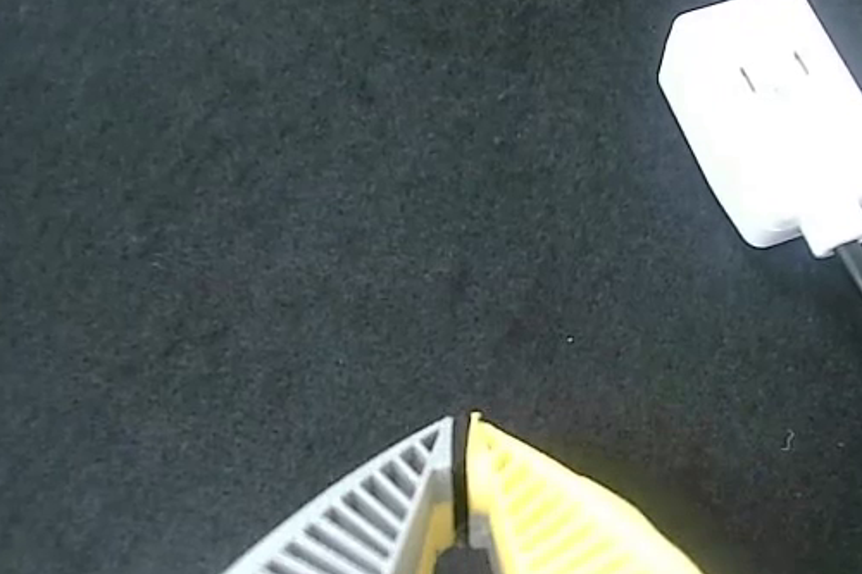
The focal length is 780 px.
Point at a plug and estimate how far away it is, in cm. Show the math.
Pixel: (766, 99)
Opposite edges: (718, 4), (839, 246)
Apparent span = sqrt((839 - 718)^2 + (246 - 4)^2) = 271 px
True span ≈ 5.5 cm
Depth = focal length * true span / apparent span = 780 * 5.5 / 271 = 15.8 cm
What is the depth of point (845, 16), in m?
0.183
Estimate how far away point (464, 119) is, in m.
0.177
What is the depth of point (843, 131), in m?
0.154
